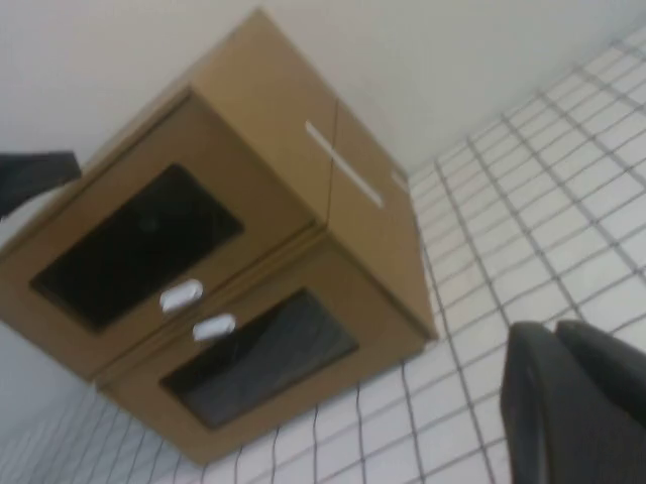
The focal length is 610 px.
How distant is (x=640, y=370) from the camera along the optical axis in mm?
93

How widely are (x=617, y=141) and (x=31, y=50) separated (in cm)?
61.7

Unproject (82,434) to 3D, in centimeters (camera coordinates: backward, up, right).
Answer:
(-91.3, -27.6, -34.5)

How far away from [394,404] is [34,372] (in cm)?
72.4

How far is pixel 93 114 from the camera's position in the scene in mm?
731

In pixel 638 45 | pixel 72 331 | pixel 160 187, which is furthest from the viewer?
pixel 638 45

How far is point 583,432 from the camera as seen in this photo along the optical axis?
0.255ft

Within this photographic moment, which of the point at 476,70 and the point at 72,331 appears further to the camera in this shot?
the point at 476,70

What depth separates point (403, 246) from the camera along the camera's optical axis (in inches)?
22.95

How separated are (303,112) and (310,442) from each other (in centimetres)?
29.7

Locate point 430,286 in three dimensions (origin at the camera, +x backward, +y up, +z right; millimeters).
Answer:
(-570, -36, 108)

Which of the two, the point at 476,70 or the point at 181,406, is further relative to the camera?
the point at 476,70

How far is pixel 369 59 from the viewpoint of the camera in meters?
0.71

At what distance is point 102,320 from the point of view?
1.649 ft

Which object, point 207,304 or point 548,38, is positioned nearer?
point 207,304

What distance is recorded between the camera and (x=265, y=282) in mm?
473

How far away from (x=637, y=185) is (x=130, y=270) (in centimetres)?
39.8

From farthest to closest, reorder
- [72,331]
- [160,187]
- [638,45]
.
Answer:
[638,45] → [72,331] → [160,187]

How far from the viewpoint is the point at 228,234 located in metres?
0.45

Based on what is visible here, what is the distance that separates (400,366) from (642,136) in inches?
11.09

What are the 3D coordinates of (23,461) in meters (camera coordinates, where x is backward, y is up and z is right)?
(-0.999, -0.346, -0.473)

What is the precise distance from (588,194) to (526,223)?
56 millimetres

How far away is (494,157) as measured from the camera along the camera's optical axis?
67.0 cm
